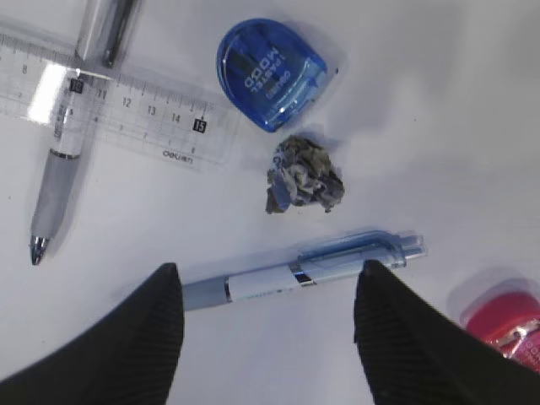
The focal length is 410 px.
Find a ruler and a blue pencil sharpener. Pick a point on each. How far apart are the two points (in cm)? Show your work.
Ruler: pixel (153, 118), depth ≈ 17.2 cm
Blue pencil sharpener: pixel (272, 75), depth ≈ 16.0 cm
Gap across the image ≈ 5.2 cm
Depth gap = 17.2 - 16.0 = 1.2 cm
Straight-line distance = sqrt(gap across the image^2 + depth gap^2) = sqrt(5.2^2 + 1.2^2) = 5.3 cm
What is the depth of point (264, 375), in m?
0.218
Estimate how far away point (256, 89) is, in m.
0.161
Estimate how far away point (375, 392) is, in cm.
10.4
